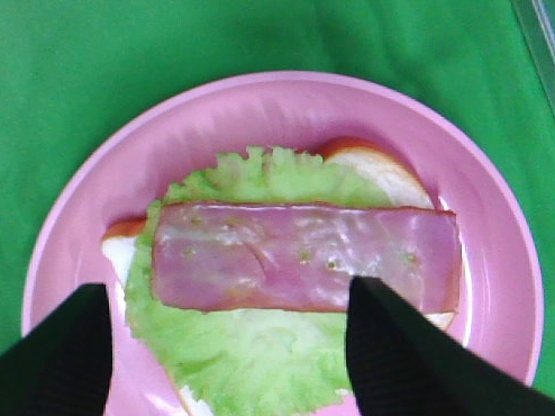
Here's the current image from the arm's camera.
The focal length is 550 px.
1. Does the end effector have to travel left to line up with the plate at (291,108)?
No
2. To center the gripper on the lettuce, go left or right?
The lettuce? right.
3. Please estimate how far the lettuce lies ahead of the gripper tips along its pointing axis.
3.3 inches from the fingertips.
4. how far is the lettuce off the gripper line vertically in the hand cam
The lettuce is 3.3 inches down.
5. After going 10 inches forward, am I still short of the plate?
No
